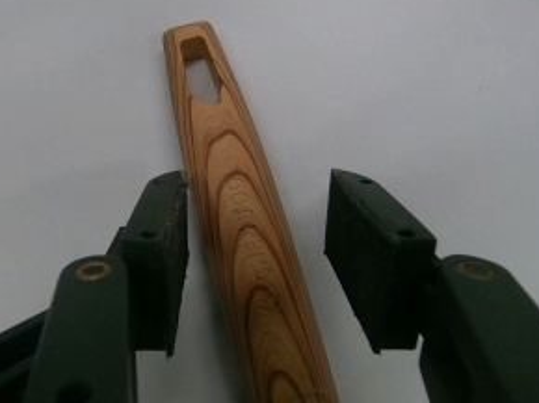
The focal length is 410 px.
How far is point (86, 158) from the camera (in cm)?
12.2
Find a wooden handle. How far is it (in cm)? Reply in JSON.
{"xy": [249, 247], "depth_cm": 9.9}
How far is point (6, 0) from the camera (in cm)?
13.1
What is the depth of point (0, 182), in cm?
12.0
